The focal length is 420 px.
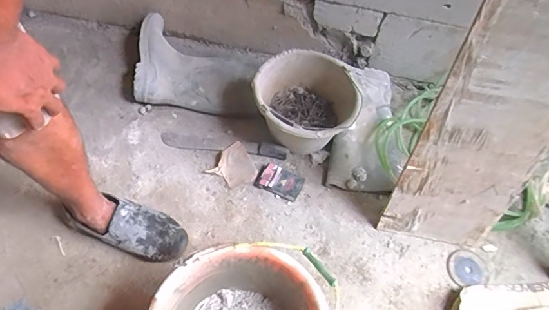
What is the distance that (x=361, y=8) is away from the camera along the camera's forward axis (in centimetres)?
103.0

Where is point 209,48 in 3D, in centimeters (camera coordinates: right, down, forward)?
(-19.3, -31.8, 123.9)

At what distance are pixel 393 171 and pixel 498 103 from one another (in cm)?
32.4

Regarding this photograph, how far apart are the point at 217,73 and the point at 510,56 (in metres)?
0.723

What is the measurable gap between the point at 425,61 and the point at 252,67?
0.474 metres

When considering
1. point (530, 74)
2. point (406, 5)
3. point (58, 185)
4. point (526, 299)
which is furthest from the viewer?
point (406, 5)

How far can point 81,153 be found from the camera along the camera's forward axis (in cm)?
71.1

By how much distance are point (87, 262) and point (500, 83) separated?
0.845 metres

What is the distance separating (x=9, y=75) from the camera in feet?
1.555

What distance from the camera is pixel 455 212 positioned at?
85.8 centimetres

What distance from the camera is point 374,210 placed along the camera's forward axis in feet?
3.178

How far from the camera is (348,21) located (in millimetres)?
1081

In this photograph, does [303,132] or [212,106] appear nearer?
[303,132]

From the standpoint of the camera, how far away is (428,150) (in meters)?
0.766

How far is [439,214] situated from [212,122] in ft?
1.932

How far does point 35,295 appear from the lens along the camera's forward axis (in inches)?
32.17

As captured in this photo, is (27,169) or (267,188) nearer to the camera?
(27,169)

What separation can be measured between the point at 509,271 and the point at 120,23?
1.219 m

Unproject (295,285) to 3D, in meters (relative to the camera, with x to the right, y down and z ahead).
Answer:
(0.035, 0.219, 0.699)

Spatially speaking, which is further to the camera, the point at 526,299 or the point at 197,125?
the point at 197,125

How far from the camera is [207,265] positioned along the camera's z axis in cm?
71.1

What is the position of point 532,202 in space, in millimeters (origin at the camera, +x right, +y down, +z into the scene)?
(569, 104, 916)

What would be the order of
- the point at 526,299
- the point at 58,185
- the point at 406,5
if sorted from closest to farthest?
the point at 58,185 → the point at 526,299 → the point at 406,5
